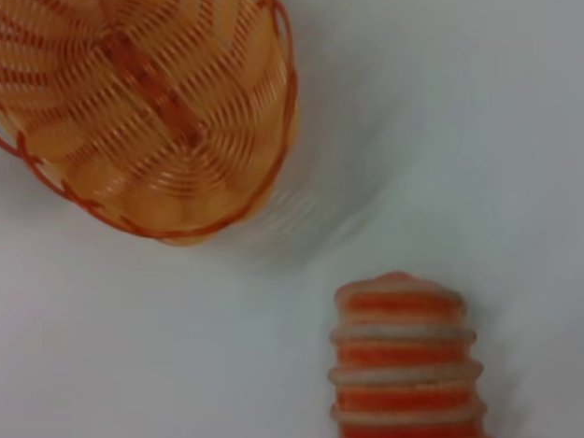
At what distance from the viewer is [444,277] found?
10.08 inches

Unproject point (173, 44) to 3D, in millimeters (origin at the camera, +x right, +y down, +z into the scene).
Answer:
(-59, -87, 285)

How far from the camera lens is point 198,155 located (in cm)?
26.9

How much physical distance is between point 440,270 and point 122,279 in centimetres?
14.9

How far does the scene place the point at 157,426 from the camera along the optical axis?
0.253 m

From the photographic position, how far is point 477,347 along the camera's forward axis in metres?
0.247

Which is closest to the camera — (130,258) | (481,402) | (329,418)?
(481,402)

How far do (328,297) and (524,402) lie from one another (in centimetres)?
9.3

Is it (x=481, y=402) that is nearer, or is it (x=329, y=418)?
(x=481, y=402)

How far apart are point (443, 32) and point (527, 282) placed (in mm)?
130

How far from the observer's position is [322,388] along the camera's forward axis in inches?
9.83

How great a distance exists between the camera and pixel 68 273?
27.6 cm

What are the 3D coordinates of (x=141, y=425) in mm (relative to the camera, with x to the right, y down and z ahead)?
(-67, 92, 254)

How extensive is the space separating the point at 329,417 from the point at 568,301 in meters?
0.116

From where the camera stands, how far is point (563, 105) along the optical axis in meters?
0.270

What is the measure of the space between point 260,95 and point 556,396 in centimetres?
18.5

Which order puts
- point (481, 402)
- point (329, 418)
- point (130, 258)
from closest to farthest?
point (481, 402) < point (329, 418) < point (130, 258)

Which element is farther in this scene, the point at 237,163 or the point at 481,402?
the point at 237,163

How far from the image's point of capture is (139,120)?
0.905ft

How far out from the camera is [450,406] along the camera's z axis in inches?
8.23

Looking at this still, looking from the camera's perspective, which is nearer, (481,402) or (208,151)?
(481,402)

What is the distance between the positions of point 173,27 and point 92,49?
42 mm

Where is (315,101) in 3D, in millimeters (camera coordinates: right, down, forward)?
(12, -59, 285)
